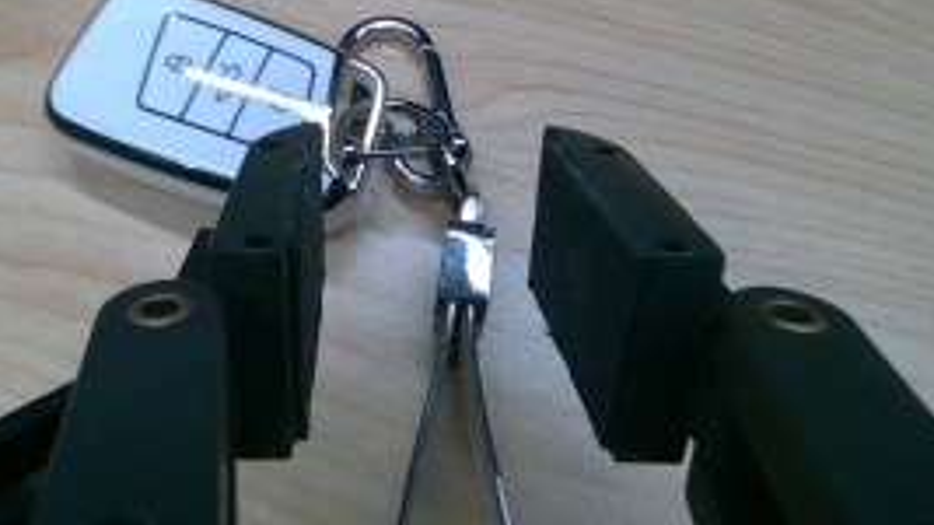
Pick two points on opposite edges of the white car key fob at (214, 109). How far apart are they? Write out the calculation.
Real size ~ 3.8 cm
Edge pixels: (186, 195), (246, 15)
Size in the image = sqrt((246 - 186)**2 + (195 - 15)**2) = 190 px
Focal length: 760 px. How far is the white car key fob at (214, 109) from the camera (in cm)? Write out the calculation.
Depth = focal length * real size / size in the image = 760 * 3.8 / 190 = 15.2 cm
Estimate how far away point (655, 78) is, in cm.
16.7
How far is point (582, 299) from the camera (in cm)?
8.6
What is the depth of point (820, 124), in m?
0.160
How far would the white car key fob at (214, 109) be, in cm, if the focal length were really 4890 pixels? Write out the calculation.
Depth = focal length * real size / size in the image = 4890 * 3.8 / 190 = 97.8 cm
